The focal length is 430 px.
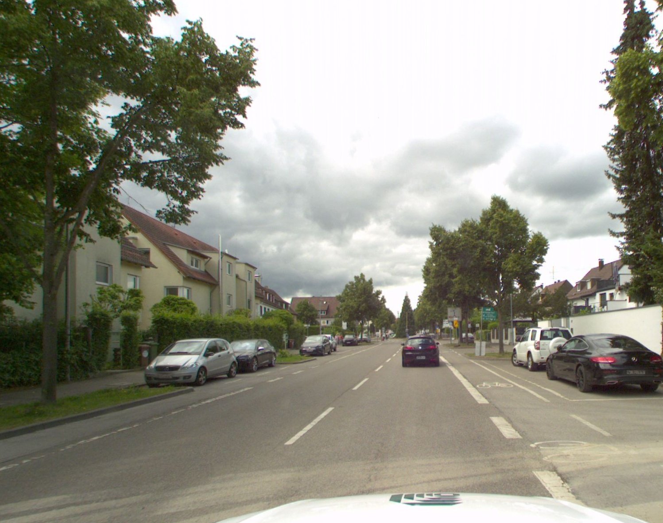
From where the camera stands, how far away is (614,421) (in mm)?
5950

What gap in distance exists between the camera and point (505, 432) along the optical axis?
5800 mm

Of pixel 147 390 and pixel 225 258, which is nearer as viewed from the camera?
pixel 147 390

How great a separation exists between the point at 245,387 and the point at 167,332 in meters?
9.57

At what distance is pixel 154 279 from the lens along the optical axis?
3473cm

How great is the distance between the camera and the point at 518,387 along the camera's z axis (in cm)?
1027

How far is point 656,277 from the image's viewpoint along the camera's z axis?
1363cm

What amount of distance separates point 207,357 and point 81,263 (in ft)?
35.2

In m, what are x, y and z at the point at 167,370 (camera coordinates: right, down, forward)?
(-5.11, 3.52, 14.80)

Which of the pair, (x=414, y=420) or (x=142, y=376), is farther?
(x=142, y=376)

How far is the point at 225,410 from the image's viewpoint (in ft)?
30.7

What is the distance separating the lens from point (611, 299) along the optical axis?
40.7m

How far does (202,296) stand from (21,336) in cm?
2247

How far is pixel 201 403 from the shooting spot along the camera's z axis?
10.6 metres

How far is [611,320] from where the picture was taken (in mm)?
19357

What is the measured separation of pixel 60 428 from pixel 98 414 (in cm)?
135

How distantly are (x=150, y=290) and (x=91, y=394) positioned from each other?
2296 centimetres

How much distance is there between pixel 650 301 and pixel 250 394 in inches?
705

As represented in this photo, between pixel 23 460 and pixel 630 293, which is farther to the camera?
pixel 630 293

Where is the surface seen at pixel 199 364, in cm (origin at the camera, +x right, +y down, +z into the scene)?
(-425, 347, 1526)

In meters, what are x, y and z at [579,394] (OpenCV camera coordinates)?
(5.71, 2.96, 8.72)

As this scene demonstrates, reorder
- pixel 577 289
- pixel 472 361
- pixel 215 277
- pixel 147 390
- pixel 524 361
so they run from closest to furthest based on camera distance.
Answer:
pixel 147 390 < pixel 524 361 < pixel 472 361 < pixel 215 277 < pixel 577 289

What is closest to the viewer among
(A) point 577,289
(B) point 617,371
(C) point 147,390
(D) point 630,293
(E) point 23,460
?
(E) point 23,460
